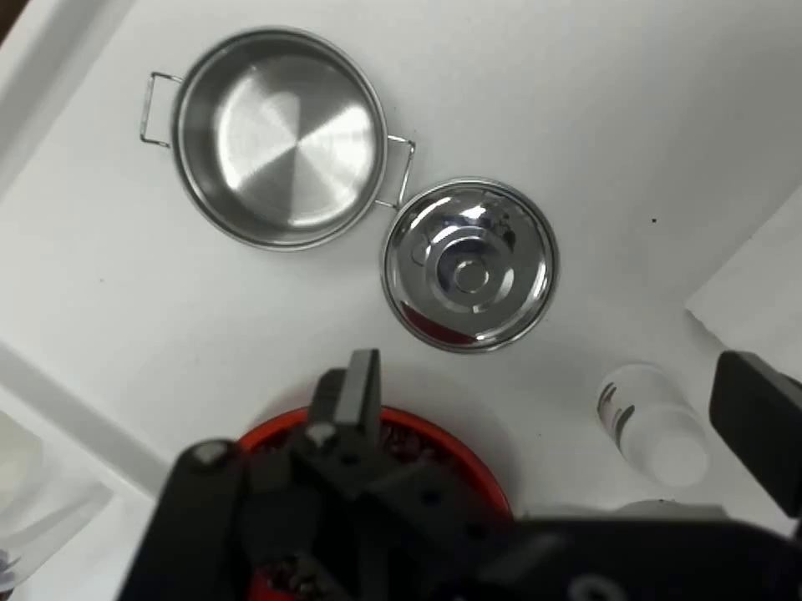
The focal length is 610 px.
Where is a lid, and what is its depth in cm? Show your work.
Position in the image: (470, 249)
Edge pixels: (382, 265), (556, 265)
Size in the image = 556 − 382 = 174 px
Real size ≈ 9.3 cm
Depth = focal length × real size / size in the image = 610 × 9.3 / 174 = 32.6 cm
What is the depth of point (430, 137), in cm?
31.5
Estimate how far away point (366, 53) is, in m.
0.308
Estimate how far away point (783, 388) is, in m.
0.137
